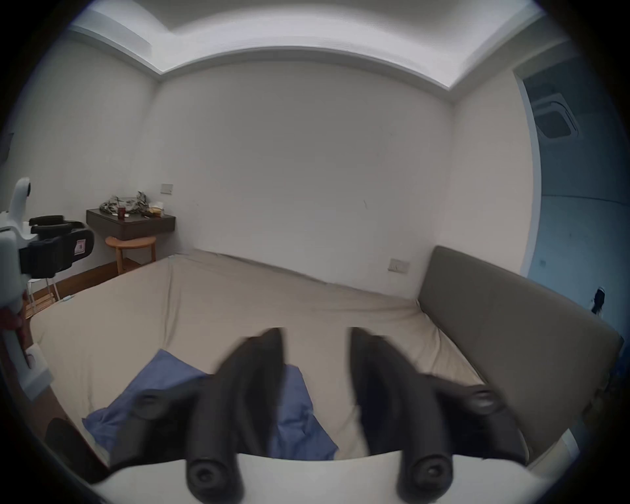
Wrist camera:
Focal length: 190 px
Looking through the camera, the spot at pixel column 389, row 266 is about 1.41 metres away.
From the lens, the spot at pixel column 444, row 281 is about 1.09 metres away.
Of the spot at pixel column 156, row 279 and the spot at pixel column 191, row 134, the more distant from the viewpoint is the spot at pixel column 191, row 134.
The distance from the camera to the spot at pixel column 161, row 268 is 0.94 metres.
The spot at pixel column 334, row 227 lies at roughly 1.37 metres from the camera.
